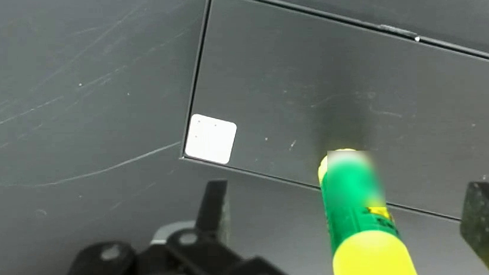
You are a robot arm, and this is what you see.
Q: Is the breadth of the white label at column 210, row 139 smaller than 60 mm? Reply YES or NO.
A: YES
Q: Range to the white label at column 210, row 139 in millimeters?
A: 251
